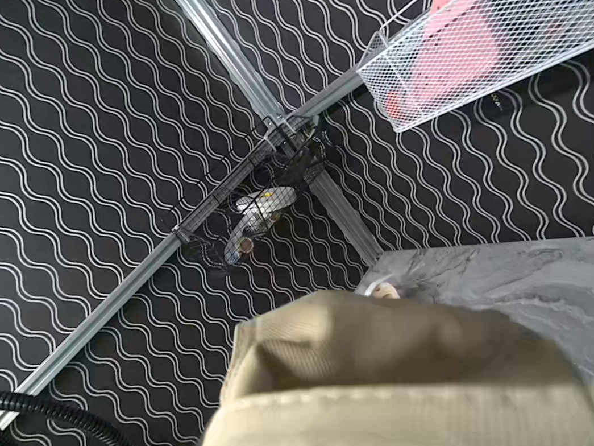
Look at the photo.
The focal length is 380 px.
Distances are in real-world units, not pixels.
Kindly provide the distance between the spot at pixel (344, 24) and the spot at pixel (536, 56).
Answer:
around 36.3 centimeters
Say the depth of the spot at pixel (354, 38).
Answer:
around 70.9 centimeters
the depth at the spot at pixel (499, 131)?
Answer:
around 66.3 centimeters
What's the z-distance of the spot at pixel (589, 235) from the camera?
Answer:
around 67.0 centimeters
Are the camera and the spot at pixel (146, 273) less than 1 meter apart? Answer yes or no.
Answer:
yes
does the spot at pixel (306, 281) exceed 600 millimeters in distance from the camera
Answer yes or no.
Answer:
yes
